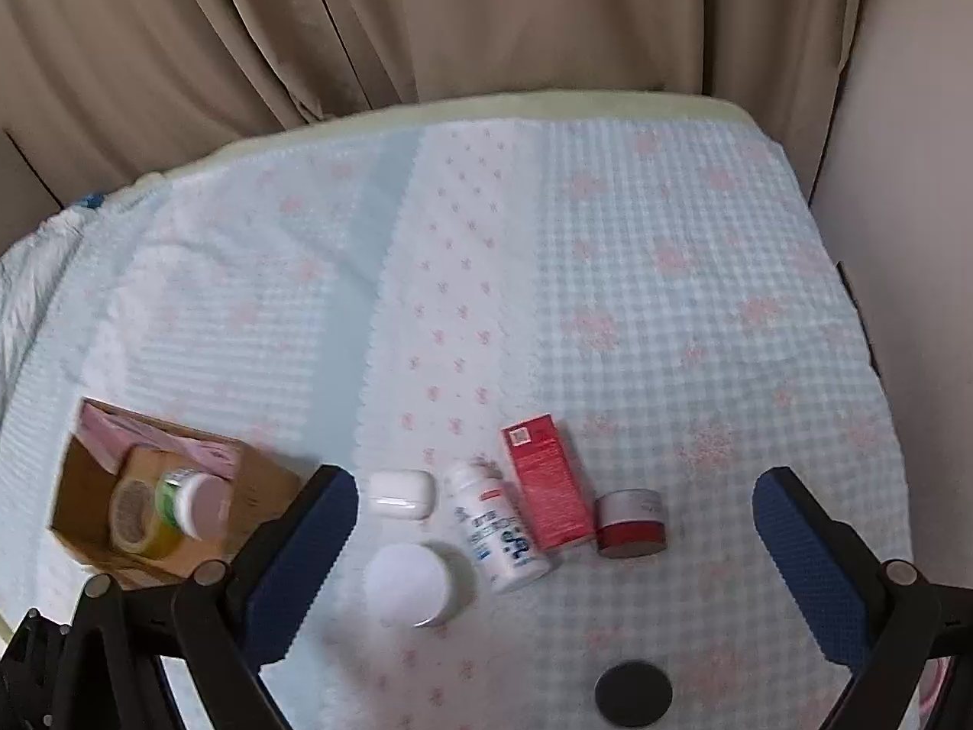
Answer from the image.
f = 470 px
From the viewpoint of this photo, the red box seen at (557, 517) is 31 centimeters away.
To fit around the red box seen at (557, 517), the fingers should spread 4 centimeters.
distance from the red box seen at (557, 517) to the cardboard box seen at (265, 486) is roughly 24 centimeters
The depth of the white bottle seen at (498, 537) is 31 centimeters.
The segment joining the white lid seen at (408, 589) and the dark round lid seen at (634, 692) has a length of 17 centimeters.
